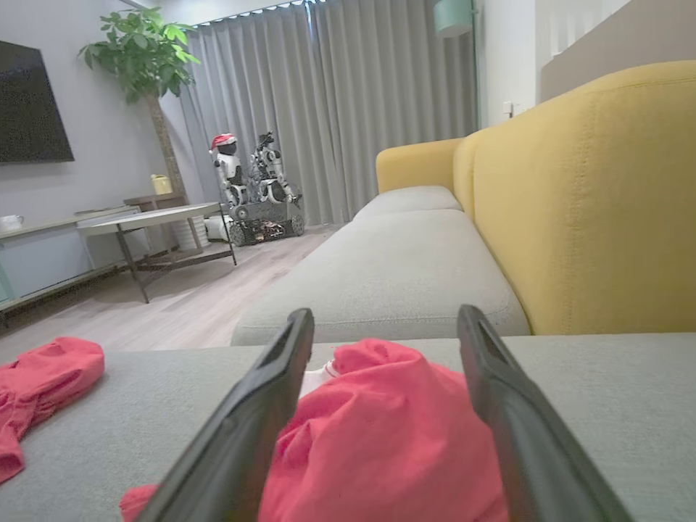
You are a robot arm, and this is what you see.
Is the distance from the camera to the spot at (14, 200) greater than the distance to the spot at (315, 454)? Return a boolean. -> true
Which is farther away in this picture, the spot at (86, 77) or the yellow backrest near (626, 203)? -> The spot at (86, 77) sits farther back.
From the spot at (11, 127), how far is the low table near (148, 218)? -> It's about 113 cm.
Estimate the distance from the camera to the low table near (148, 218). -> It's 211 cm away.
How far does the camera sit from the spot at (11, 127)? -> About 233 cm.
Let me know how far beyond the spot at (136, 159) the spot at (203, 93) sits along the viewing direction. -> By about 63 cm.
Give the depth of the spot at (314, 235) relative to the camera. -> Close to 343 cm.
